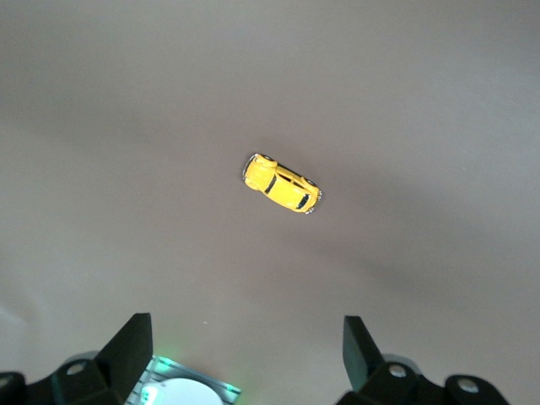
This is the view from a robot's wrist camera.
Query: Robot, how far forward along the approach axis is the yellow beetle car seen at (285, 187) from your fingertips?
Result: 27.3cm
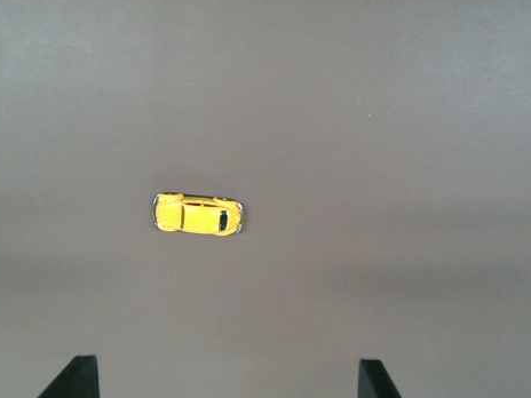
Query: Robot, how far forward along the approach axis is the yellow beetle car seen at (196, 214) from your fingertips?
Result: 37.3cm
